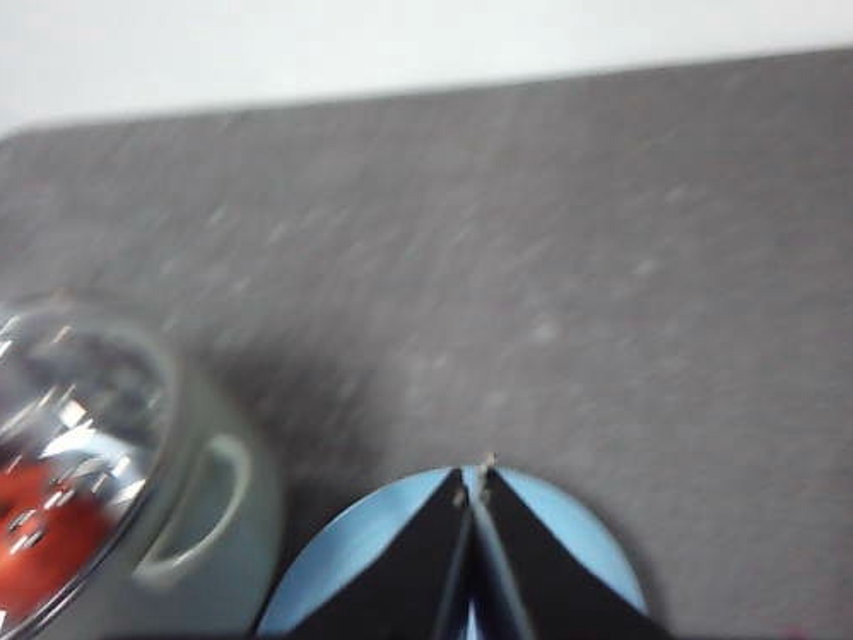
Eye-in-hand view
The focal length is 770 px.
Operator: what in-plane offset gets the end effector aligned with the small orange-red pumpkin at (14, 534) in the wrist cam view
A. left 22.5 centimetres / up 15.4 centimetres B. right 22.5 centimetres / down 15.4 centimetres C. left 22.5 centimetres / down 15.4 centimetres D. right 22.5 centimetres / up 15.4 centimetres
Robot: C
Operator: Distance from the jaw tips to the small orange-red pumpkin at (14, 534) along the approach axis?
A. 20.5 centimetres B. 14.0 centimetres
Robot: A
